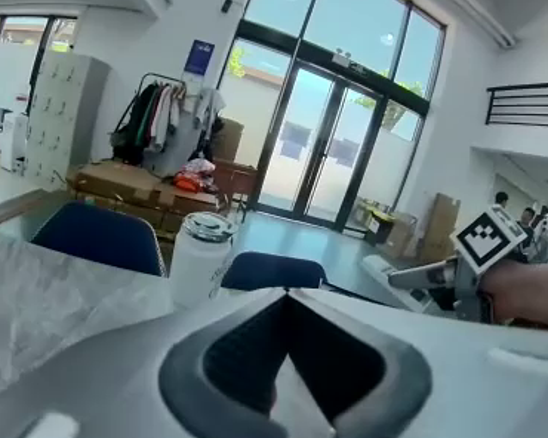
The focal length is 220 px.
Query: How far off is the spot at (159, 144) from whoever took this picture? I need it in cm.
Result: Approx. 221 cm
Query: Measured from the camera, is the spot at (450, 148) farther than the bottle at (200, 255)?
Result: Yes
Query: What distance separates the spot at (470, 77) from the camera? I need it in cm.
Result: Approx. 264 cm
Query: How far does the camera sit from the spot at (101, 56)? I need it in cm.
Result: Approx. 207 cm
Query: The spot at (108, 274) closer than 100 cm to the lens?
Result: Yes
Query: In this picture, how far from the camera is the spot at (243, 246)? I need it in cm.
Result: Approx. 237 cm
